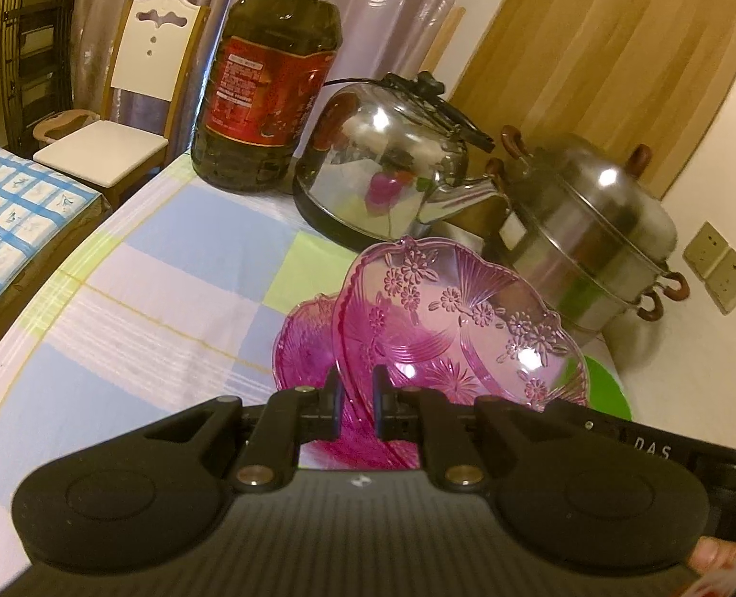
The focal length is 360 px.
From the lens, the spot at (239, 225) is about 16.8 in away.
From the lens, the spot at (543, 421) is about 3.3 in away.
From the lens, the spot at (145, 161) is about 38.4 in away.
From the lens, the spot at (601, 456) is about 2.3 in away.
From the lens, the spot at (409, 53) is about 45.0 in away.
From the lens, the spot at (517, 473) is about 2.3 in away.
